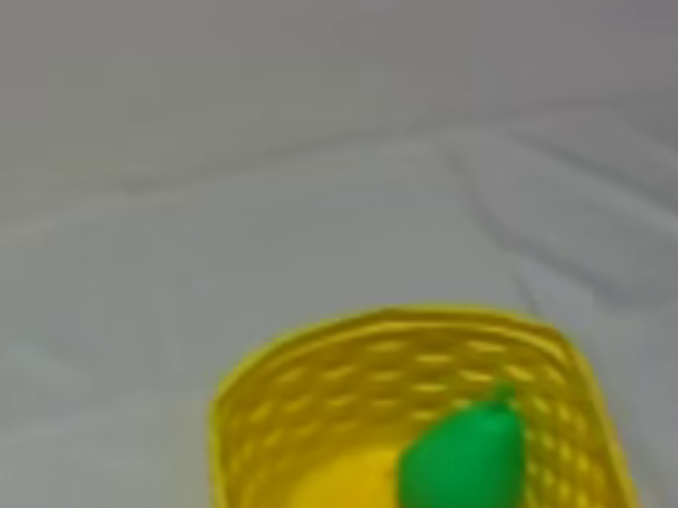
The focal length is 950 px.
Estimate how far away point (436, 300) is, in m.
0.583
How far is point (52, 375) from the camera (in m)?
0.580
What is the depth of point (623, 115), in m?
0.669
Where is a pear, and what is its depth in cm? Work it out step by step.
Position in the image: (462, 475)
Opposite edges: (397, 466), (523, 466)
Size in the image = 523 - 397 = 126 px
True size ~ 6.3 cm
Distance from the camera = focal length * true size / size in the image = 950 * 6.3 / 126 = 47.5 cm
